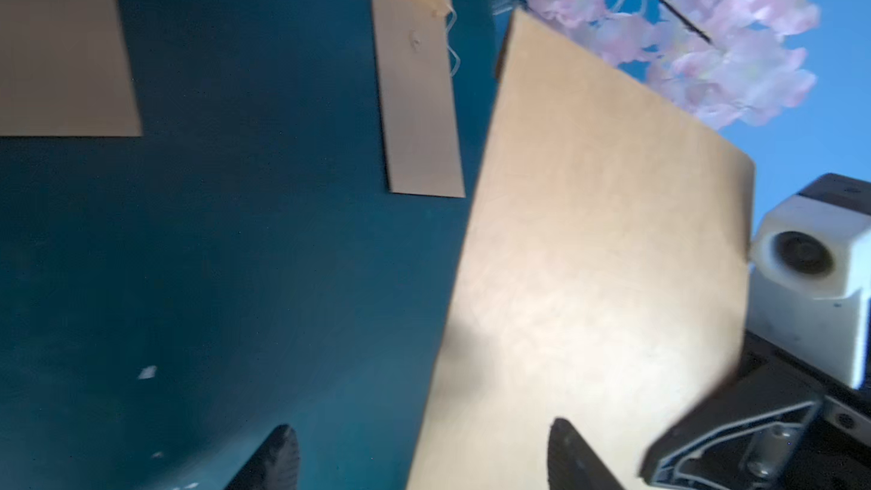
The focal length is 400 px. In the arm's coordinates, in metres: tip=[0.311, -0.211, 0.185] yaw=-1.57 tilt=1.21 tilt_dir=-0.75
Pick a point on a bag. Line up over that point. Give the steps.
Bag: pixel (590, 245)
Where the gripper would land: (85, 383)
Offset right in the picture: about 0.042 m
Offset up in the picture: about 0.044 m
Picture right, in the arm's axes = (cos(yaw), sin(yaw)) = (cos(-1.57), sin(-1.57)) = (0.001, -1.000)
Picture up, in the arm's axes = (-sin(yaw), cos(yaw)) = (1.000, 0.001)
Move = offset right * picture right + offset up * picture up = 0.042 * (0.001, -1.000) + 0.044 * (1.000, 0.001) = (0.044, -0.042) m
New position = tip + move = (0.311, -0.211) + (0.044, -0.042) = (0.355, -0.253) m
Distance to move = sqrt(0.044^2 + (-0.042)^2) = 0.061 m
Already lined up (within 0.02 m)? 0.061 >= 0.02, so no
